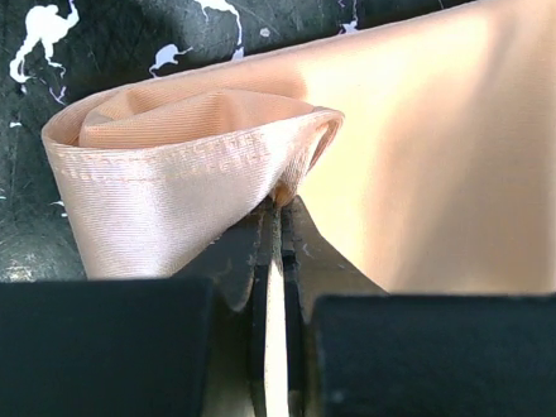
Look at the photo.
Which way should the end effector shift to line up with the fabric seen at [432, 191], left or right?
right
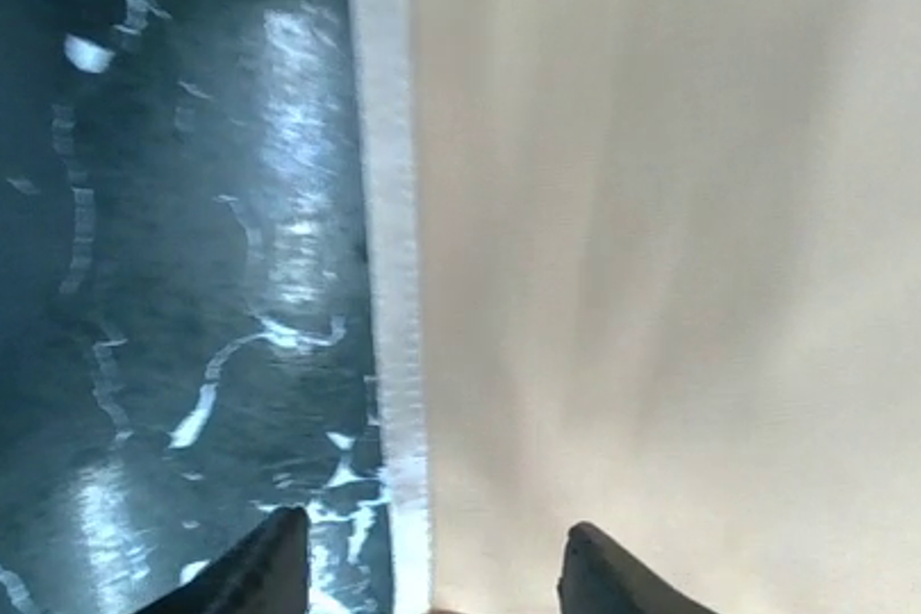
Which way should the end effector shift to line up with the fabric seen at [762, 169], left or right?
right
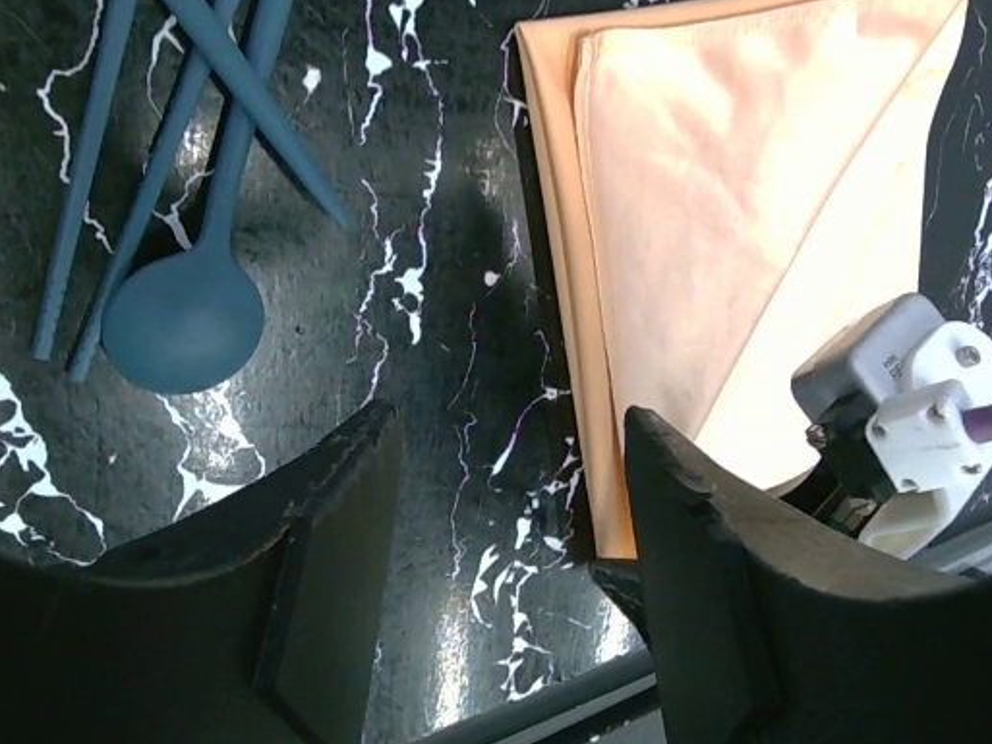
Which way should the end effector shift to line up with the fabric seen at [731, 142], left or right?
right
